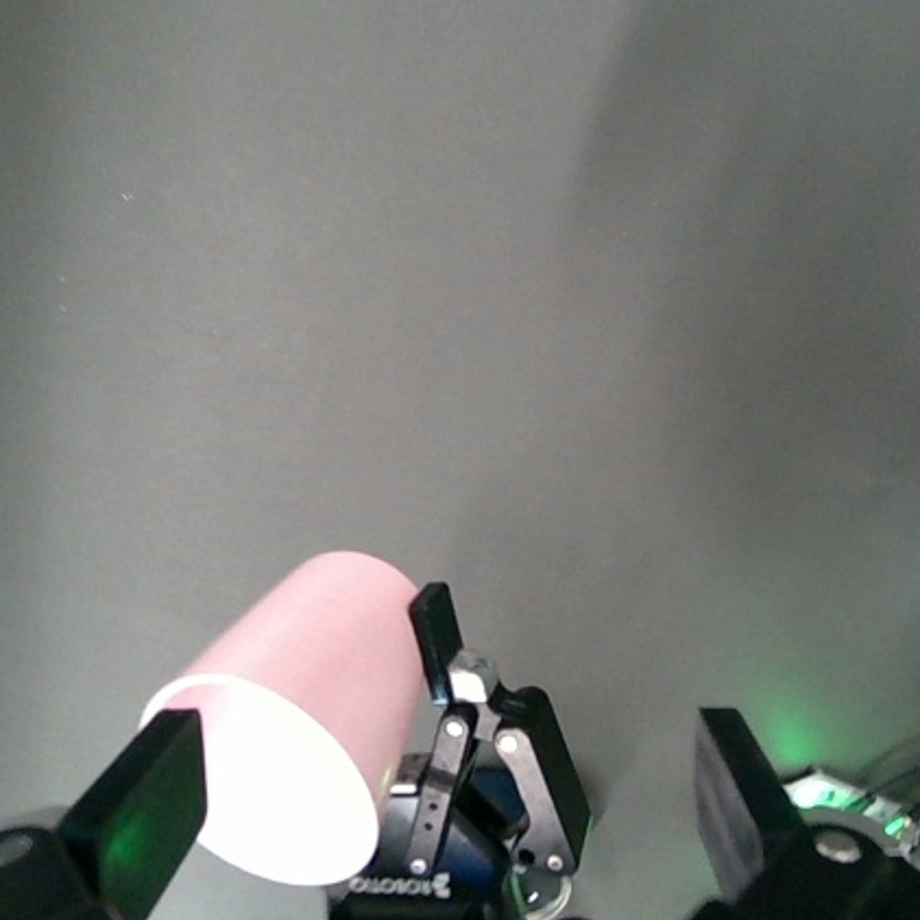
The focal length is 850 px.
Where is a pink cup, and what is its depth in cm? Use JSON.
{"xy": [306, 694], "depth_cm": 23.8}
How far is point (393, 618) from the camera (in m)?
0.29
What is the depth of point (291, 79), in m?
0.52
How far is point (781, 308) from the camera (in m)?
0.60
